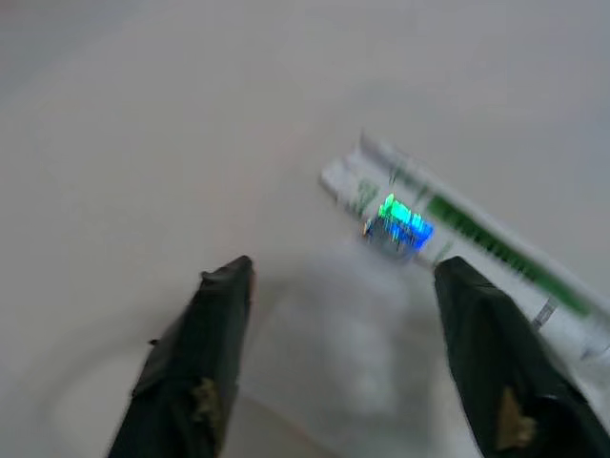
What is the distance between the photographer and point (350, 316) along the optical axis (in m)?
0.14

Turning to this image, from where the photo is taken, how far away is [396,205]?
0.16 m

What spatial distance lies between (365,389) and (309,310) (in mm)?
33

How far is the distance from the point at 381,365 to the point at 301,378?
0.03 metres

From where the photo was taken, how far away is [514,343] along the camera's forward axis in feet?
0.23

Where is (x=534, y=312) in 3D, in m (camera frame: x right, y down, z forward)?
(0.084, 0.033, 0.140)

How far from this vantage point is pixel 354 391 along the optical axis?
0.13 metres

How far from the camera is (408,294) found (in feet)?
0.47

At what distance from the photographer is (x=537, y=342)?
2.73 inches

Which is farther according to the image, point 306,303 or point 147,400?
point 306,303

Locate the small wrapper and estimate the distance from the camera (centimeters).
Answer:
[448, 230], 15.7 centimeters

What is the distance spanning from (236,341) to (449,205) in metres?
0.12

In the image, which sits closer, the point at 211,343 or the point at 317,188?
the point at 211,343

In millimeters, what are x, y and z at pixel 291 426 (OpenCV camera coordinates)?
(-4, 65, 123)

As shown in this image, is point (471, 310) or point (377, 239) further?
point (377, 239)

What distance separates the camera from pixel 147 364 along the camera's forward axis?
69 millimetres

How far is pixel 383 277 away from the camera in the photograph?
0.15 m

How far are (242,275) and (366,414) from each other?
66 mm
